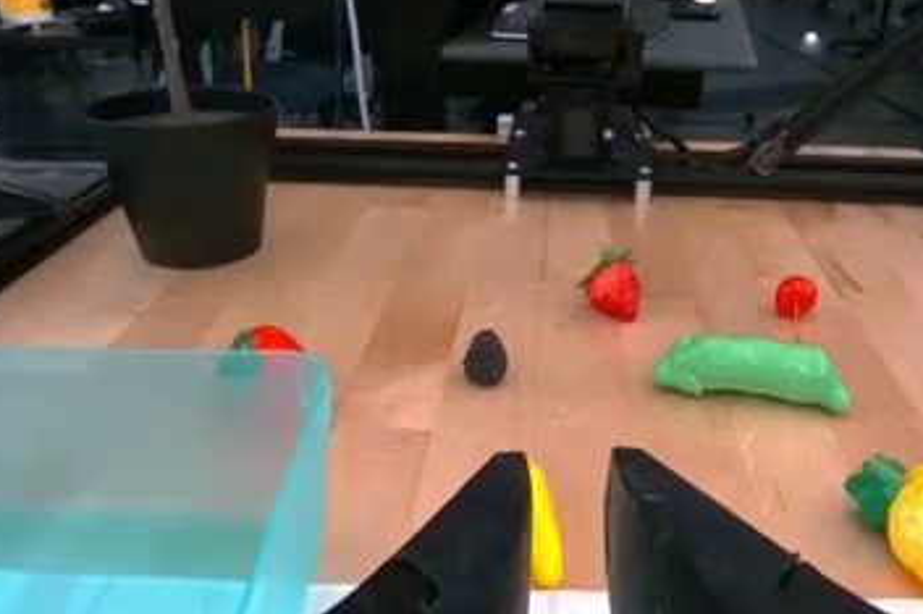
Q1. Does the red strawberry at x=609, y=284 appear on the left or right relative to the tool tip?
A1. Right for the red strawberry at x=609, y=284.

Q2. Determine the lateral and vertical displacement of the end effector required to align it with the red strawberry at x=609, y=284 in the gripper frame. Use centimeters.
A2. It's 5.7 centimeters right and 8.4 centimeters down.

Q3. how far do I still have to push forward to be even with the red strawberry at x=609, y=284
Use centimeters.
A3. That'd be 38.8 centimeters.

